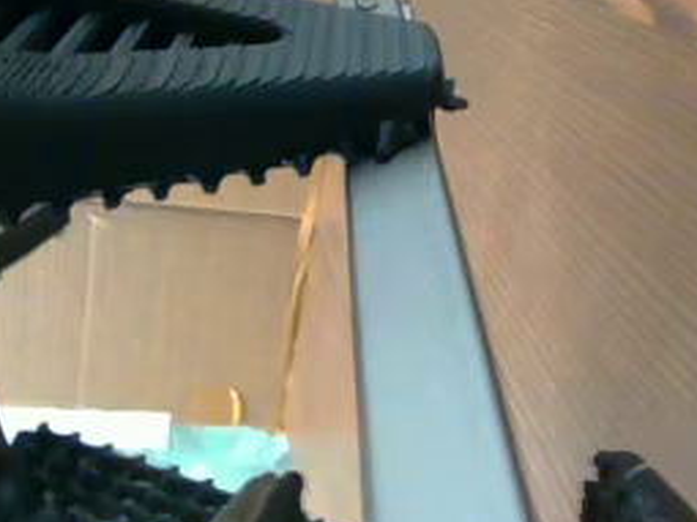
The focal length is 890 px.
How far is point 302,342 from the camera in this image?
0.748 metres

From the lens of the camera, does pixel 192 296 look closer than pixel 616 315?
No

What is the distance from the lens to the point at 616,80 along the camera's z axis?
0.930 ft

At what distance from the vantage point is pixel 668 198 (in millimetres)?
251

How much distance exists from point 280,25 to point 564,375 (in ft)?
0.818

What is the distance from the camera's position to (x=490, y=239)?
0.378 meters

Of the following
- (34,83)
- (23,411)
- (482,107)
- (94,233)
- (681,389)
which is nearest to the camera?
(34,83)

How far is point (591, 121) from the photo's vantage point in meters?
0.298

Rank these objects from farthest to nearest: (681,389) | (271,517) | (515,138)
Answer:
1. (515,138)
2. (681,389)
3. (271,517)

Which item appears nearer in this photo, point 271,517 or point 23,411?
point 271,517

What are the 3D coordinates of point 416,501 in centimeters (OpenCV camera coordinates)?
(0.5, 1.8, 6.8)

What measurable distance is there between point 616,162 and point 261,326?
1.765 feet

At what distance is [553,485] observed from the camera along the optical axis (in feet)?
1.001

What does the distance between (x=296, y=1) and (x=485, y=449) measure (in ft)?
0.145

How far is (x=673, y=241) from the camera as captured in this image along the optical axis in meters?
0.246

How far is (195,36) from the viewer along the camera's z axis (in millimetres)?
81

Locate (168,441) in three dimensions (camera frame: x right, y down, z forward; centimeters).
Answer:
(-16.2, 16.3, 83.0)

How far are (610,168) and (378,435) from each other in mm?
231

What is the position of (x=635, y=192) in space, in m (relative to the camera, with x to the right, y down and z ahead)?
(0.089, -0.021, 0.268)

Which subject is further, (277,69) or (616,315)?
(616,315)

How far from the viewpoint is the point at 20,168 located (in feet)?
0.204

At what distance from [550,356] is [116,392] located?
562 millimetres
